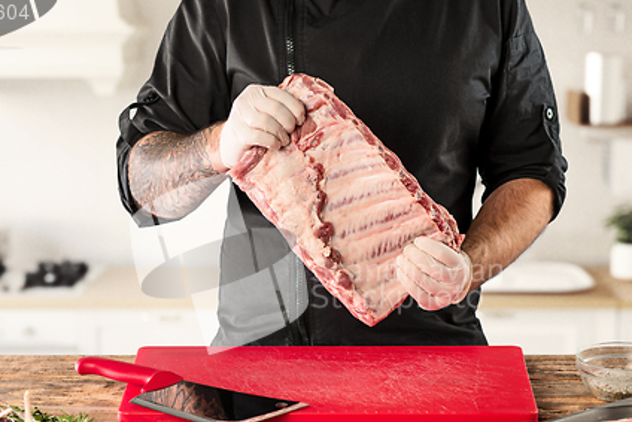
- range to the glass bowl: 1.47 meters
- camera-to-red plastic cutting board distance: 1.51 meters
